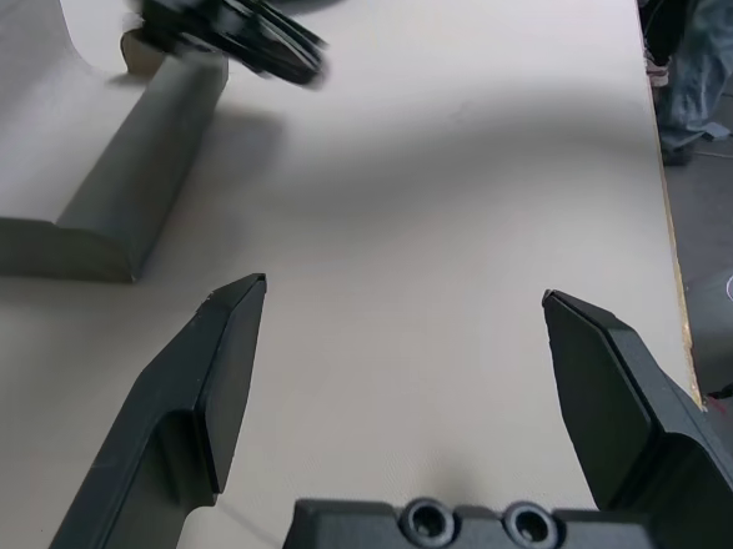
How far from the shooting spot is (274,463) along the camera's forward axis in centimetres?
13.4

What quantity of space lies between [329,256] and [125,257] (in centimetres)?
7.2

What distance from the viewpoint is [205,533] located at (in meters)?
0.120

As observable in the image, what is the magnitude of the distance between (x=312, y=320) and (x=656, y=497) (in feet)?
0.366

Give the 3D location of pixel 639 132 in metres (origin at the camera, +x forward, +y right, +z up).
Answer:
(0.270, 0.150, 0.078)

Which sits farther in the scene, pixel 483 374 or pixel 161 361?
pixel 483 374

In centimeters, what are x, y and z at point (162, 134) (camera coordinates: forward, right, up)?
(20.4, -8.5, 5.8)

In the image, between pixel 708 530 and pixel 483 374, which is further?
pixel 483 374

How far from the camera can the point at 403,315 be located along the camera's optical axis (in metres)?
0.174

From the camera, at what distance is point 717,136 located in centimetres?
160.2

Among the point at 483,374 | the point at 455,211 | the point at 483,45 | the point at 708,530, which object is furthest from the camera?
the point at 483,45

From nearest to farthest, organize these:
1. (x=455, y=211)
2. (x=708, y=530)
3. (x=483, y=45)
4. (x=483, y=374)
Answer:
(x=708, y=530)
(x=483, y=374)
(x=455, y=211)
(x=483, y=45)

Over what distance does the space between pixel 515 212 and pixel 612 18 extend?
0.878ft

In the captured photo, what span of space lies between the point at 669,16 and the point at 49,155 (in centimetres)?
177.8

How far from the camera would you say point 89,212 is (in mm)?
163

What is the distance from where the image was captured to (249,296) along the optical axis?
0.110 m

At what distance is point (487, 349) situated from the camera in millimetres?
167

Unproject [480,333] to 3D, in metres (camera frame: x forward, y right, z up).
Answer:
(0.171, 0.039, -0.021)

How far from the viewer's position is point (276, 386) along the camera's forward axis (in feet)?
0.492

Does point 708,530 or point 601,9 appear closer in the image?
point 708,530

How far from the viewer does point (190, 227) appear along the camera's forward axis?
7.76 inches

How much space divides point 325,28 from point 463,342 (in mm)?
278

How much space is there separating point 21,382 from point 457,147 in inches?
8.19
